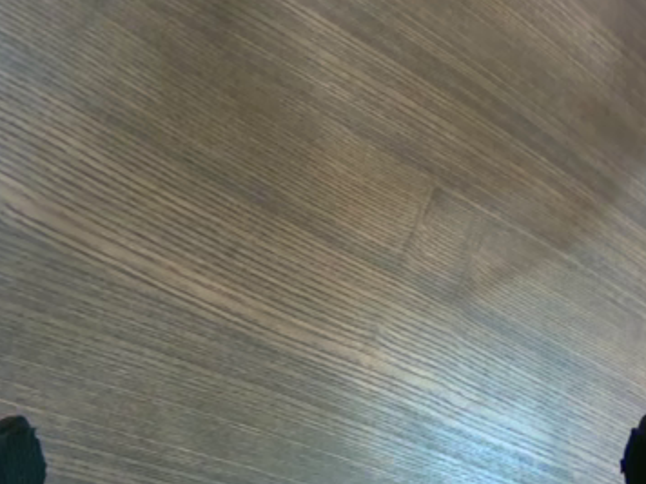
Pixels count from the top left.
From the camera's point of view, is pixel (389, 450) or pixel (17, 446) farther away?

pixel (389, 450)

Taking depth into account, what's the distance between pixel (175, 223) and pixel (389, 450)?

roughly 14.0 centimetres

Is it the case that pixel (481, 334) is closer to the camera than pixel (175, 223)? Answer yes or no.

no

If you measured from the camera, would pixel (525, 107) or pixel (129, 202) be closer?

pixel (129, 202)

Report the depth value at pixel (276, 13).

roughly 25.5 centimetres

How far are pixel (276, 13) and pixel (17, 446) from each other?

roughly 21.2 centimetres

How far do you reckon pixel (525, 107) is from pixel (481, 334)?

roughly 12.5 centimetres

